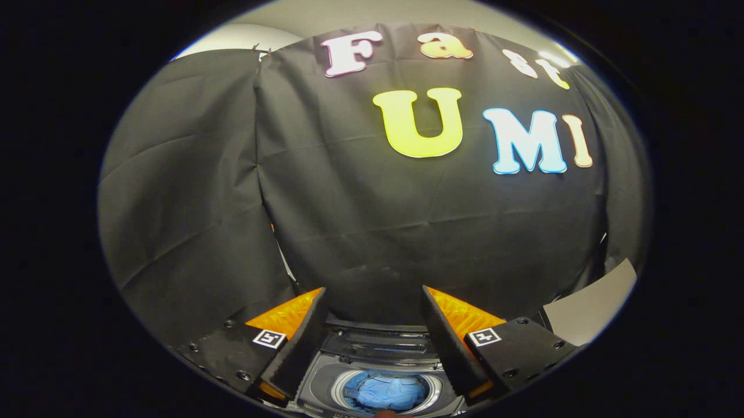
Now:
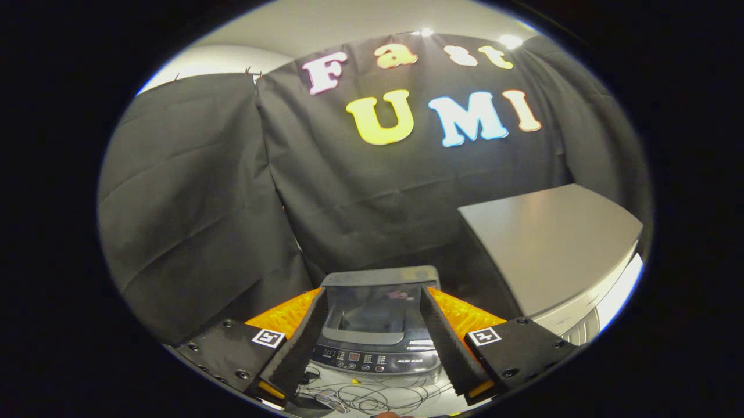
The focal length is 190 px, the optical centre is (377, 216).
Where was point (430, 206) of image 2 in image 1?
[461, 245]
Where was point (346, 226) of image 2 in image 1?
[352, 259]
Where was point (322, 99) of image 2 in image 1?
[341, 84]
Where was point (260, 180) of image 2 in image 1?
[243, 189]
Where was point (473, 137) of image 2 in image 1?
[530, 166]
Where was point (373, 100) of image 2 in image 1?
[412, 94]
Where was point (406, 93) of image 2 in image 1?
[457, 93]
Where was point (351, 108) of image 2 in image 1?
[380, 101]
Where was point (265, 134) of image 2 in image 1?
[257, 125]
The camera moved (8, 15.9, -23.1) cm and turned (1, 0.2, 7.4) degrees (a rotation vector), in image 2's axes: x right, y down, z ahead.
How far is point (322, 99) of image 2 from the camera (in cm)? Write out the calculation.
In image 1: (341, 84)
Lens distortion: too large to triangulate
Depth ≈ 78.8 cm
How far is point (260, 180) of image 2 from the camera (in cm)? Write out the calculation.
In image 1: (243, 189)
Lens distortion: too large to triangulate
Depth ≈ 77.5 cm
